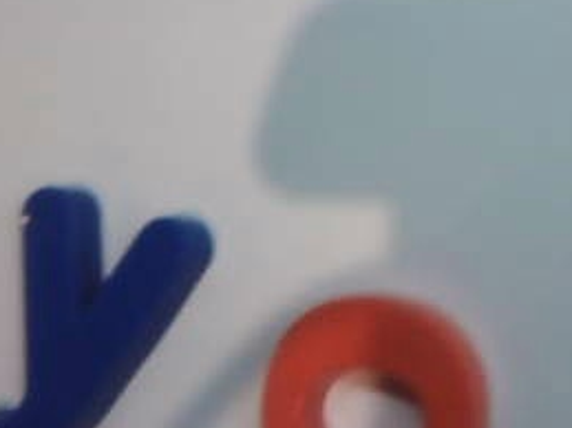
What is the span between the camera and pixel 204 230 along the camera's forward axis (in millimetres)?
107

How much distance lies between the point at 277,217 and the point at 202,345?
1.5 centimetres

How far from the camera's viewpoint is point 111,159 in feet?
0.37

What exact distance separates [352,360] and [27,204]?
0.04 meters

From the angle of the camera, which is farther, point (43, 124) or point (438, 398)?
point (43, 124)

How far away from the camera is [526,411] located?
9.3 centimetres

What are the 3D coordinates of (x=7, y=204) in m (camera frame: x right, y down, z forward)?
(-0.030, -0.001, 0.117)

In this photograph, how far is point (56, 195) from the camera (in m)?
0.11

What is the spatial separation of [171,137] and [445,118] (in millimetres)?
30

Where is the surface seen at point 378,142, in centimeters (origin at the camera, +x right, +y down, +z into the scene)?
(0.9, -0.7, 10.0)

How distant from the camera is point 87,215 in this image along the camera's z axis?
11.1 centimetres

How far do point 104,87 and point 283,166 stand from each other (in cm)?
2.3

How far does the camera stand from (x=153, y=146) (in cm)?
11.0

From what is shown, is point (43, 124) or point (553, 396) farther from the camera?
point (43, 124)

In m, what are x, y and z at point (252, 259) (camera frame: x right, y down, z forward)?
(-0.003, 0.005, 0.105)

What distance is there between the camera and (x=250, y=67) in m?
0.11

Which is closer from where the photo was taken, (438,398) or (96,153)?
(438,398)

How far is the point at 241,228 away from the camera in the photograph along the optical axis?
0.10 m

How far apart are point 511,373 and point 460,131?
0.93 inches

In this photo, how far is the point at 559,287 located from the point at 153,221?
42mm

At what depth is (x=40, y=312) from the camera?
11.2 centimetres
